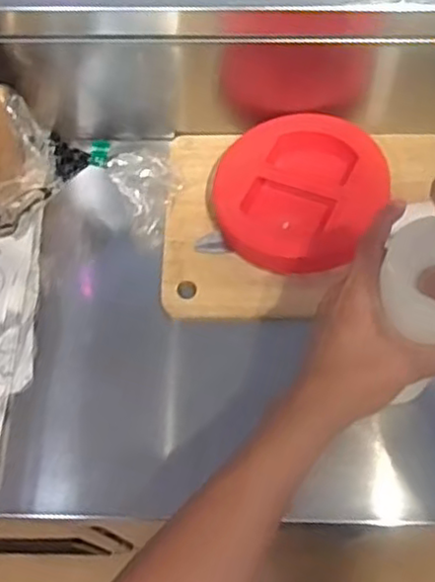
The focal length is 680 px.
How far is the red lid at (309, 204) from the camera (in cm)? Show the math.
Endpoints: (207, 197), (391, 196)
Actual size ~ 17.5 cm
Size in the image = sqrt((391 - 207)**2 + (197 - 196)**2) = 184 px
Distance = focal length * actual size / size in the image = 680 * 17.5 / 184 = 64.7 cm
